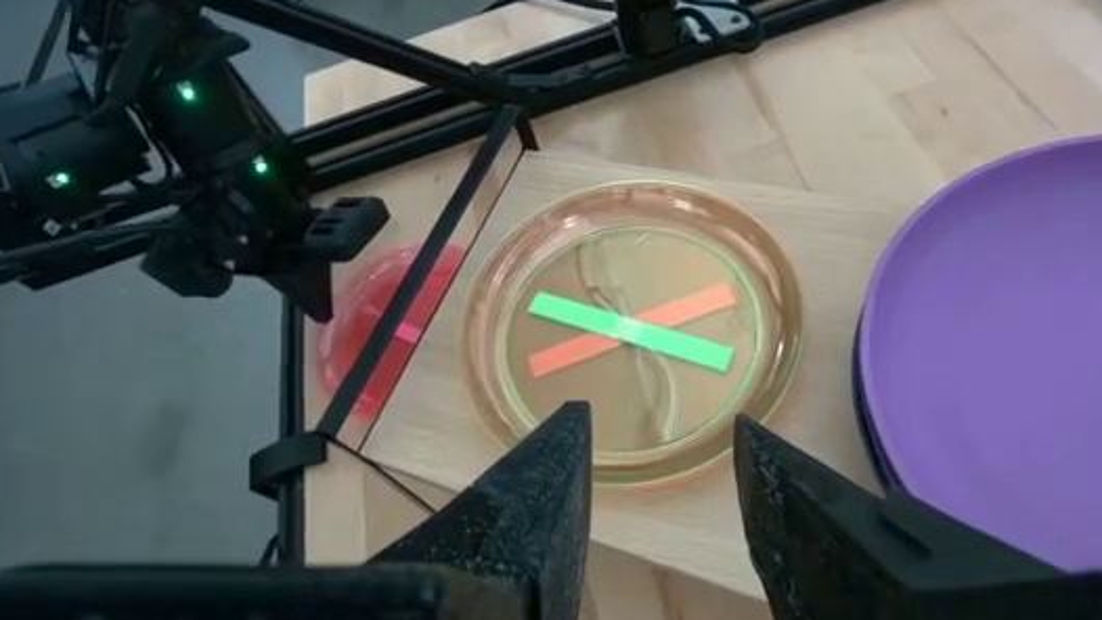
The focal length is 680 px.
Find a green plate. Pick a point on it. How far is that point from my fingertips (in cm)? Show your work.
Where the fingertips would meet: pixel (652, 425), depth ≈ 10.9 cm
Green plate: pixel (633, 331), depth ≈ 31.0 cm
Forward = object depth − fingertip depth = 31.0 − 10.9 = 20.1 cm
Right of the fingertips ≈ 1.1 cm
Down from the fingertips ≈ -0.8 cm
Total distance = √(forward² + right² + down²) = √(20.1² + 1.1² + (-0.8)²) = 20.1 cm
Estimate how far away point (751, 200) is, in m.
0.34
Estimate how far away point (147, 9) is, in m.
0.38
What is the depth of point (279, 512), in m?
0.47
